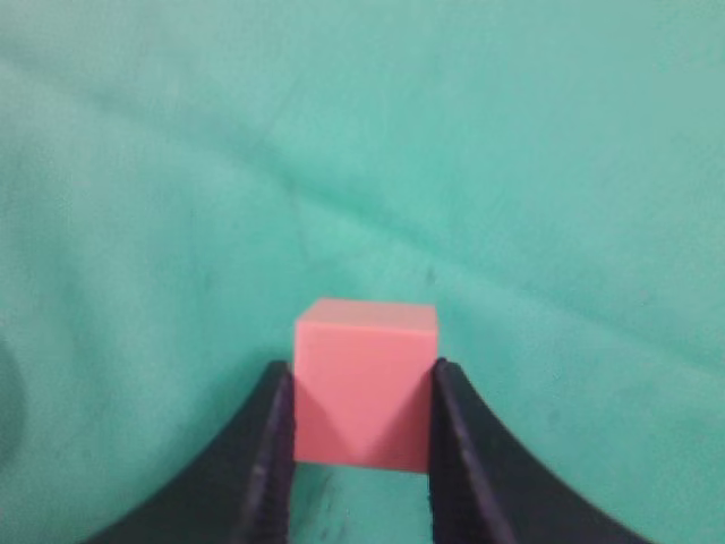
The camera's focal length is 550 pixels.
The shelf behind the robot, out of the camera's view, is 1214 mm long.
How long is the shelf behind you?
1214 mm
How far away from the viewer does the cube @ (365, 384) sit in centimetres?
12.2 cm
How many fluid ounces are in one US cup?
8 fluid ounces
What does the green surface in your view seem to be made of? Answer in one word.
Fabric
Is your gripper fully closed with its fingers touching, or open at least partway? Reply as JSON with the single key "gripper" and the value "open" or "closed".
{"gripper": "open"}
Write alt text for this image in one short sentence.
A pinkish-red block between two dark gripper fingers above a creased green surface.
